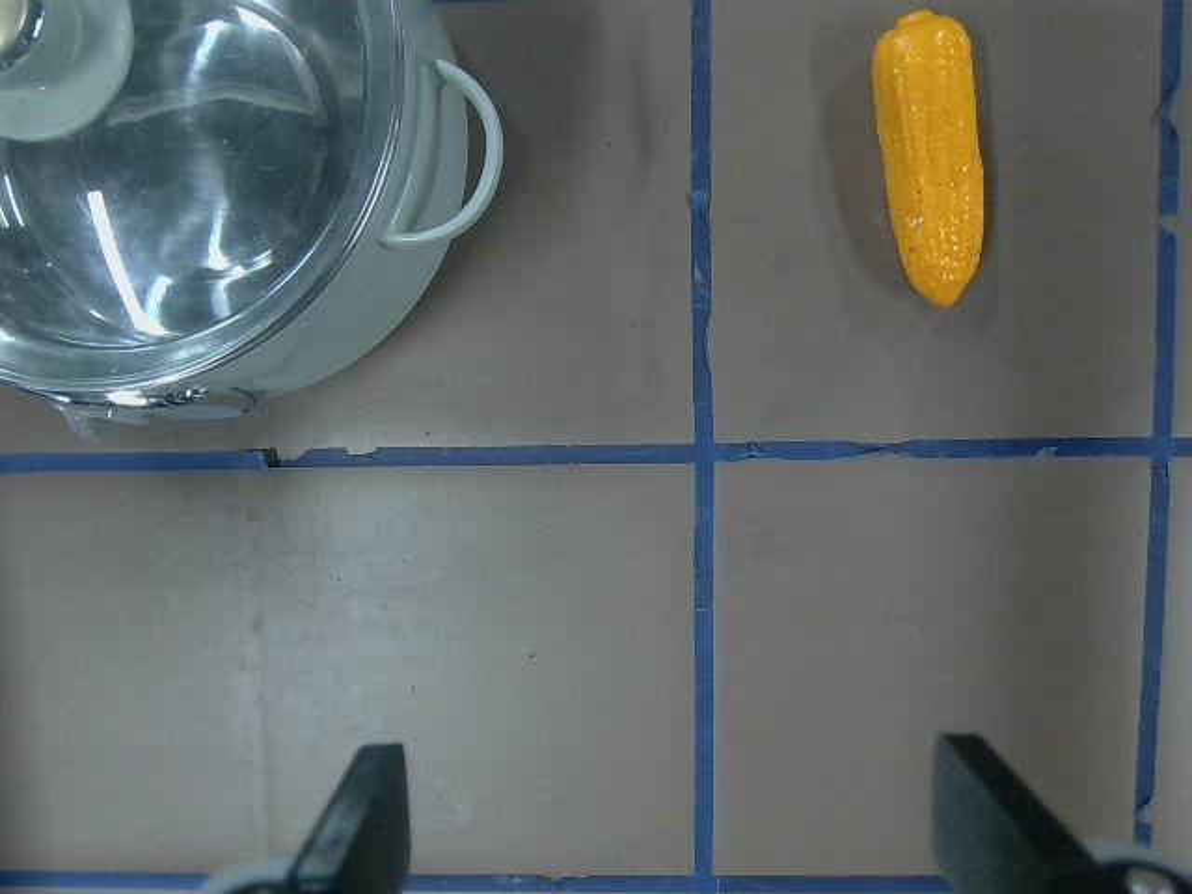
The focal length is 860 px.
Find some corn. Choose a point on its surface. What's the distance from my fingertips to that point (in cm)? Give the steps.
Where the fingertips would meet: pixel (665, 764), depth ≈ 16.0 cm
Corn: pixel (928, 153), depth ≈ 40.6 cm
Forward = object depth - fingertip depth = 40.6 - 16.0 = 24.6 cm
Right of the fingertips ≈ 14.1 cm
Down from the fingertips ≈ -19.6 cm
Straight-line distance = √(forward² + right² + down²) = √(24.6² + 14.1² + (-19.6)²) = 34.5 cm
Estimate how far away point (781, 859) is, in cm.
47.2
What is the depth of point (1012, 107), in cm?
43.6
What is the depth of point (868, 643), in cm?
46.1
